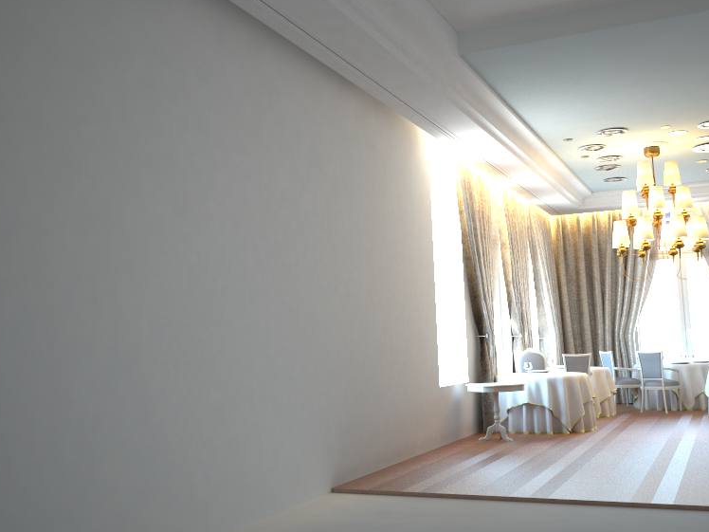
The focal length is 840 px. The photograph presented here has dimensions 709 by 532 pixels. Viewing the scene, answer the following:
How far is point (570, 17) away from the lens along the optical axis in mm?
8305

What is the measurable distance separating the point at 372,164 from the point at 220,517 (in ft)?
15.2

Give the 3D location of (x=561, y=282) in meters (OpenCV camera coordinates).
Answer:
(4.48, 0.34, 18.35)

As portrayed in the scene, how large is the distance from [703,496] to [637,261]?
11.2 metres

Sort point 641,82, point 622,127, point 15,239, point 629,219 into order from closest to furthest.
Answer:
point 15,239, point 641,82, point 622,127, point 629,219

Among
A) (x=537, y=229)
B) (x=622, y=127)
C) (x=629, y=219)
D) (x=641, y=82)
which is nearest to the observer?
(x=641, y=82)

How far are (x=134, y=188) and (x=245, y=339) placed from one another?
1.74m

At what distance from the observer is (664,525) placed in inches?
248

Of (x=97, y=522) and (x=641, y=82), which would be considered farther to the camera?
(x=641, y=82)

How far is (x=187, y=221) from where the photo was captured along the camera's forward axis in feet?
20.3

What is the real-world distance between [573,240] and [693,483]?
1112 cm

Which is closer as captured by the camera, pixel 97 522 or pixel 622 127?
pixel 97 522

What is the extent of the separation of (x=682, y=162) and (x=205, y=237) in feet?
35.4

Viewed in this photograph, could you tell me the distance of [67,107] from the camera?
5087 mm

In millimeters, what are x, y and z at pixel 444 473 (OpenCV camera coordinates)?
(927, 2150, 8828)

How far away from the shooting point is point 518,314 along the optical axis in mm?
15208

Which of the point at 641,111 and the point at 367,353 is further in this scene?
the point at 641,111

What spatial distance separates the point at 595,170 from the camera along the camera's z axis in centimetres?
1501

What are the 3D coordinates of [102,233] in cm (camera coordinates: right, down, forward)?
(-160, -21, 531)

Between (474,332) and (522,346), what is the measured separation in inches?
96.6

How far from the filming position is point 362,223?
925 centimetres

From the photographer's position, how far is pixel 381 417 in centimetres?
936

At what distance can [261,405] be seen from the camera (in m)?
6.99
